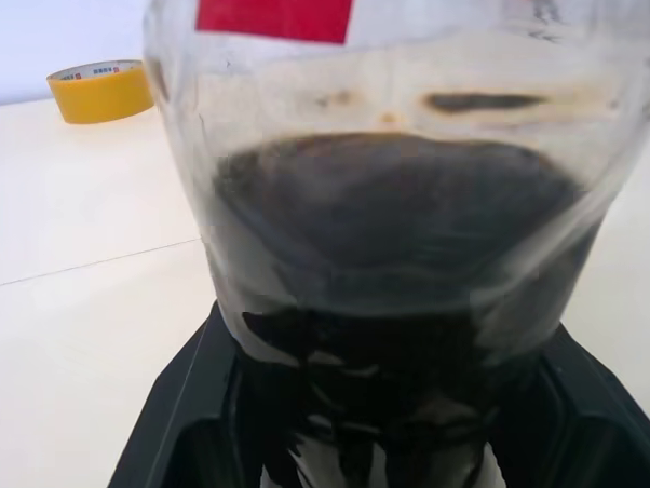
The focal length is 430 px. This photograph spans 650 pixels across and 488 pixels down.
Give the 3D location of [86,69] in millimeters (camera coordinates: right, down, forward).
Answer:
(-239, -175, 423)

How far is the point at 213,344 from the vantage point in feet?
0.229

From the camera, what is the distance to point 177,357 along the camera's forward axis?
0.072 metres

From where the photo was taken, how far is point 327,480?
65 mm

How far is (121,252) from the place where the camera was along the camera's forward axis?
0.689 feet

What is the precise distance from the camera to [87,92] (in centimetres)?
37.9

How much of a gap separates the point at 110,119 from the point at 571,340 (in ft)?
1.393

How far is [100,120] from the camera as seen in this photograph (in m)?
0.393

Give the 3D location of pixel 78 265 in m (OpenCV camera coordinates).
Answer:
(-0.119, 0.010, 0.204)

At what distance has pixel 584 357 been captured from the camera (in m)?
0.072

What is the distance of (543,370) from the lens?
0.069 meters

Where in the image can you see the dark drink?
(392, 297)

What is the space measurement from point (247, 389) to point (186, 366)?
11 millimetres
